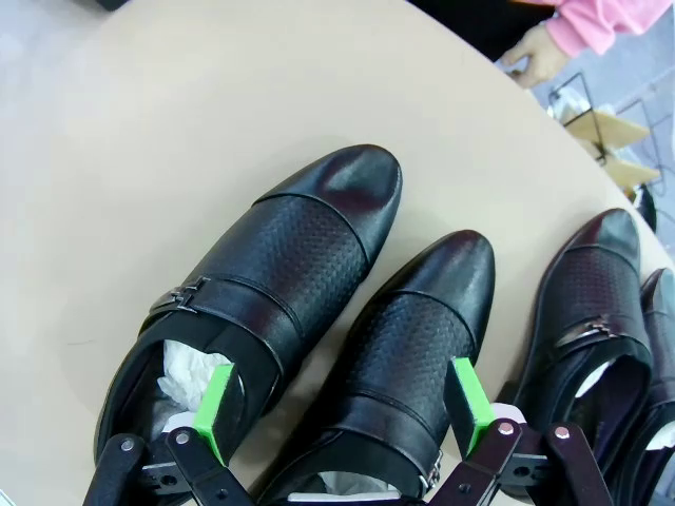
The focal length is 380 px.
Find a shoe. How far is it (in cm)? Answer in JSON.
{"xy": [268, 290], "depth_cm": 18.3}
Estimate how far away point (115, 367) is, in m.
0.230
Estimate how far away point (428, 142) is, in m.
0.292
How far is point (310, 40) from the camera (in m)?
0.290
